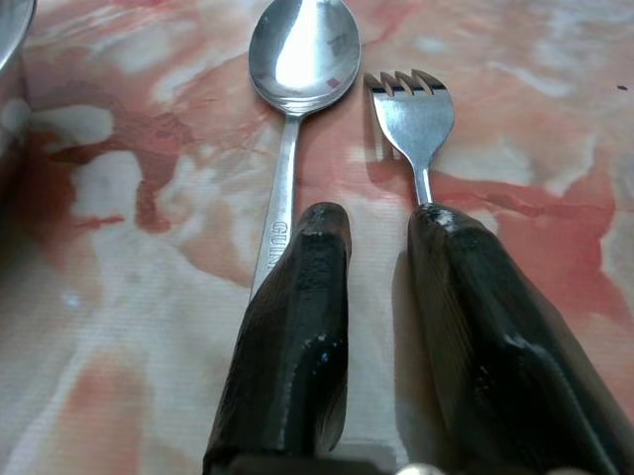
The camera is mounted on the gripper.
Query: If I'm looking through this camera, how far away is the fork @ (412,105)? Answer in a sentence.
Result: From the lens, the fork @ (412,105) is about 13.0 centimeters away.
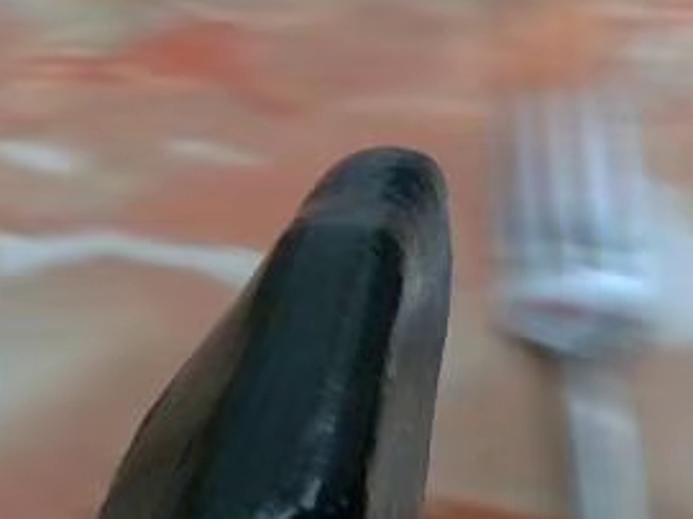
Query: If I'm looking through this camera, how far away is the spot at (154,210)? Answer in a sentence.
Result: From the lens, the spot at (154,210) is about 19.5 centimeters away.
